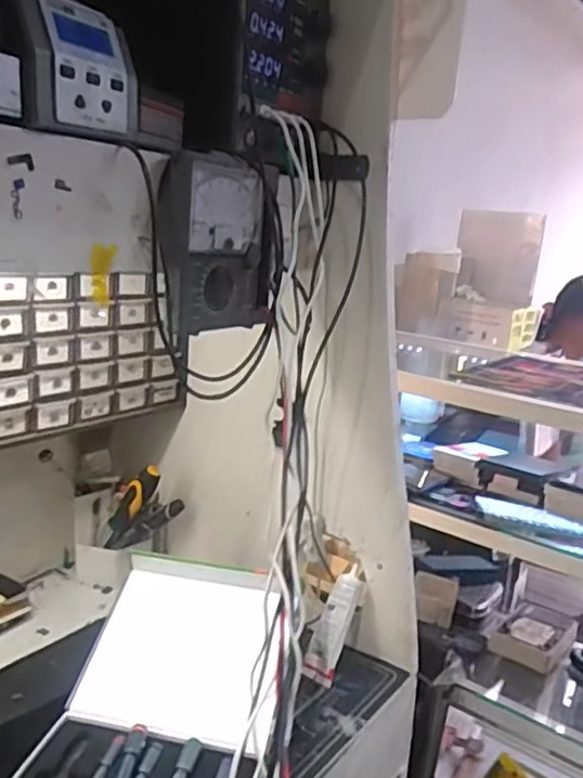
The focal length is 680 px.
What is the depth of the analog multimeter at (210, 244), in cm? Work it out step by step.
Edges: (209, 152), (209, 331)
Physical size ≈ 15.9 cm
Size in the image = 331 − 152 = 179 px
Depth = focal length × physical size / size in the image = 680 × 15.9 / 179 = 60.4 cm
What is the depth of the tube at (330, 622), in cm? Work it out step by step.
Edges: (352, 570), (314, 680)
Physical size ≈ 12.9 cm
Size in the image = √((352 − 314)² + (680 − 570)²) = 116 px
Depth = focal length × physical size / size in the image = 680 × 12.9 / 116 = 75.6 cm
